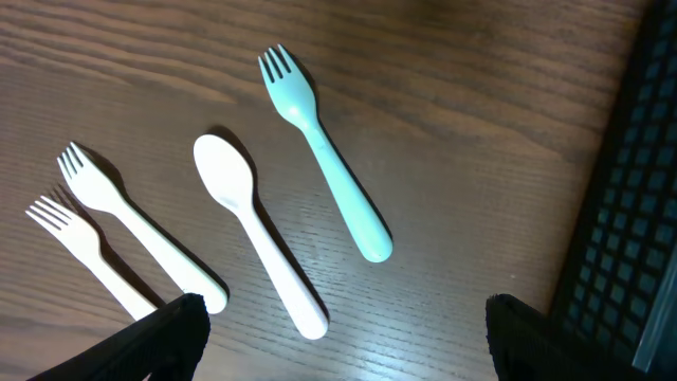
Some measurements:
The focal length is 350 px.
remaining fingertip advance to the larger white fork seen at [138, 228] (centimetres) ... 14
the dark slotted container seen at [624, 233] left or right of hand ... right
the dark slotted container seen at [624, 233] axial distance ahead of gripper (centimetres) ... 9
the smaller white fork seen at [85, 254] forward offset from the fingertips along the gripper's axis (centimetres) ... 13
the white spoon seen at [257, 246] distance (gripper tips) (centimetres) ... 15
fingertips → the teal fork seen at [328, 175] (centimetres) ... 14
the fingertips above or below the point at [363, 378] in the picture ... above
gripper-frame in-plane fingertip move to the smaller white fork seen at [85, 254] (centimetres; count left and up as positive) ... (+19, -8)
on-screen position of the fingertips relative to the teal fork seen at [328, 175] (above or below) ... below
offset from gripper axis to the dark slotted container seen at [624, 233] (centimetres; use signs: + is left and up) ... (-16, -3)
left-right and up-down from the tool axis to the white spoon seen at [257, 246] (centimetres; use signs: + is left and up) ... (+6, -7)
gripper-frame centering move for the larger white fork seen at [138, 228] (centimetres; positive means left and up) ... (+14, -6)
